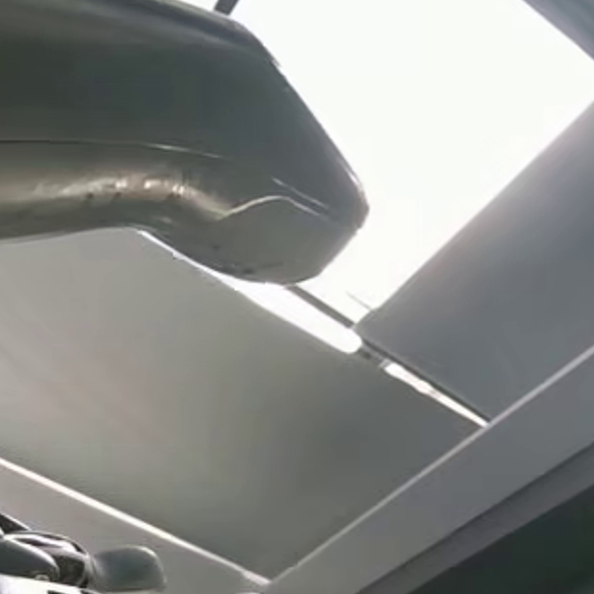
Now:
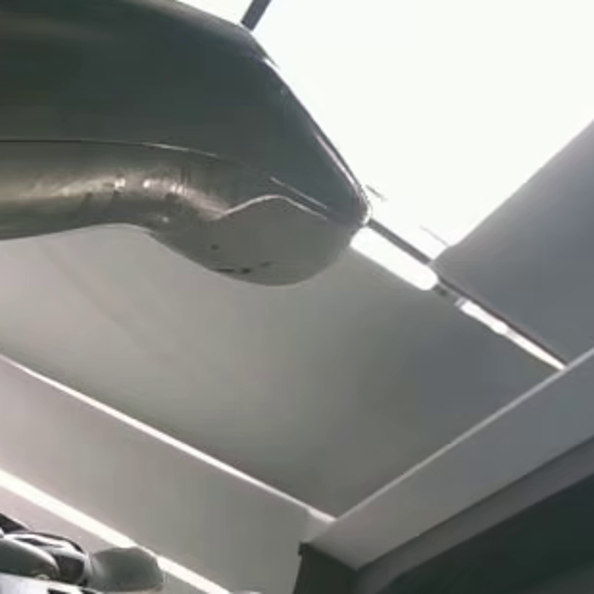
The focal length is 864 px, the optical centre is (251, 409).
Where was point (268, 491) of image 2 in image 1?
[201, 554]
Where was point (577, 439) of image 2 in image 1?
[501, 494]
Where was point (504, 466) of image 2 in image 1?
[433, 523]
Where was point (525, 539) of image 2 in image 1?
out of view
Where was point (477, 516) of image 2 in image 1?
[409, 573]
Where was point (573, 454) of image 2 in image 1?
[499, 509]
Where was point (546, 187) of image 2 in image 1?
[460, 253]
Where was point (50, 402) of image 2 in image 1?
out of view
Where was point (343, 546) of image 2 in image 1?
out of view
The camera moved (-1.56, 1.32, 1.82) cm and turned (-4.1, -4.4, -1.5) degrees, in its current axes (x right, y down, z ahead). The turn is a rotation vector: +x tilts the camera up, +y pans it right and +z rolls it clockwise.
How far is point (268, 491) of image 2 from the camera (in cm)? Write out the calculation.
In image 1: (201, 554)
Lens distortion: small
Without the rotation = (201, 554) rotated by (4.1, 4.4, 1.5) degrees = (265, 490)
Disparity in x = 265 - 268 = -3 px, too small to triangulate
Depth by eye: about 480.4 cm
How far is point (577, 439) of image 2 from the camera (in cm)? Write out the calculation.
In image 1: (501, 494)
Lens distortion: small
Without the rotation = (501, 494) rotated by (4.1, 4.4, 1.5) degrees = (572, 441)
Disparity in x = 572 - 577 = -5 px, too small to triangulate
Depth by eye: about 350.5 cm
